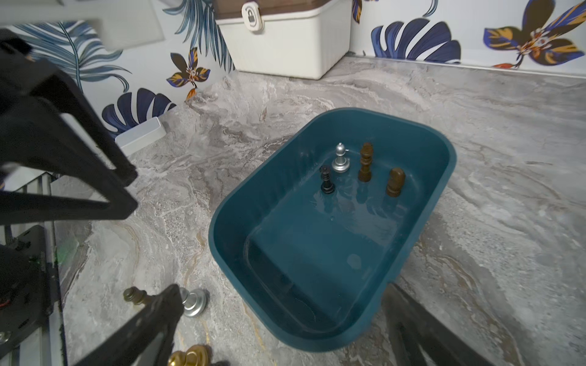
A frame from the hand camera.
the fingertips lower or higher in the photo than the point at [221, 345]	higher
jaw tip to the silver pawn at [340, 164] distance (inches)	8.7
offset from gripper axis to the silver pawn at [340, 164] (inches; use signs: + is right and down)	[3.1, 1.0]
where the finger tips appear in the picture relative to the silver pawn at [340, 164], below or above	below
